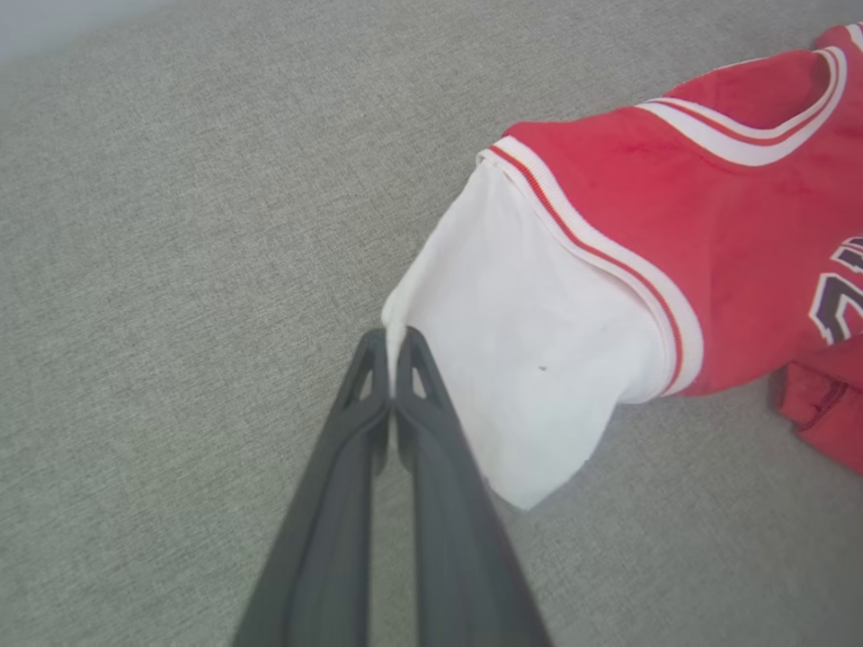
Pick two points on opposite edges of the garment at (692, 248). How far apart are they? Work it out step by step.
Real span ≈ 12.9 cm
Edge pixels: (627, 108), (753, 378)
Span in the image = √((753 − 627)² + (378 − 108)²) = 298 px
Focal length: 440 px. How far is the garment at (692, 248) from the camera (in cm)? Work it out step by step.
Distance from the camera = focal length × real span ÷ span in the image = 440 × 12.9 ÷ 298 = 19.0 cm
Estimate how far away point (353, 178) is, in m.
0.210
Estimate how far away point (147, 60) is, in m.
0.241
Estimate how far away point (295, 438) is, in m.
0.168
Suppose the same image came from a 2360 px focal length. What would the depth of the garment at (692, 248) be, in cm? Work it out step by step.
Distance from the camera = focal length × real span ÷ span in the image = 2360 × 12.9 ÷ 298 = 102.2 cm
